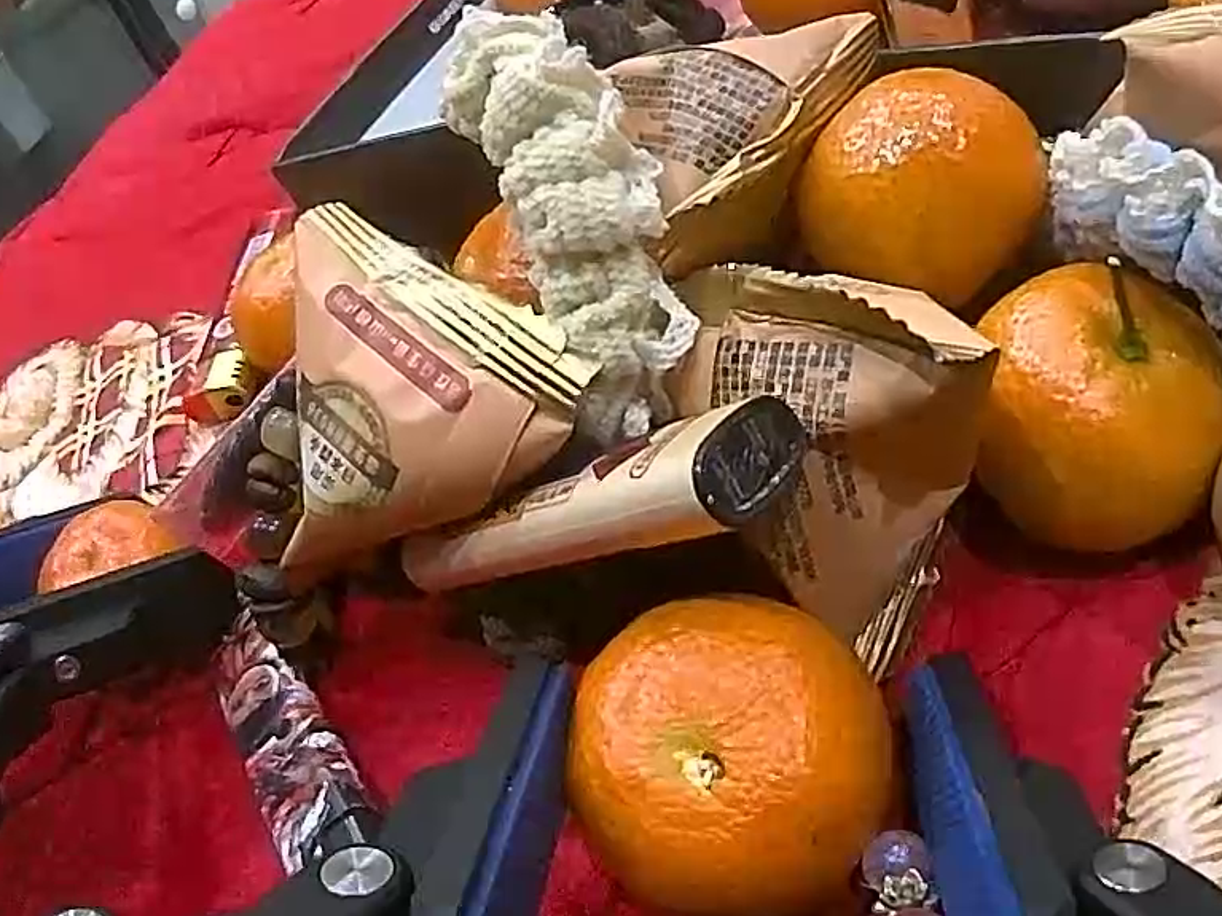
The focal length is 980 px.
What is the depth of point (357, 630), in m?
0.163
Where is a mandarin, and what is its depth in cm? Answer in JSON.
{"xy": [728, 743], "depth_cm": 10.2}
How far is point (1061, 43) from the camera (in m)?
0.146
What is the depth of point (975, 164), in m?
0.134
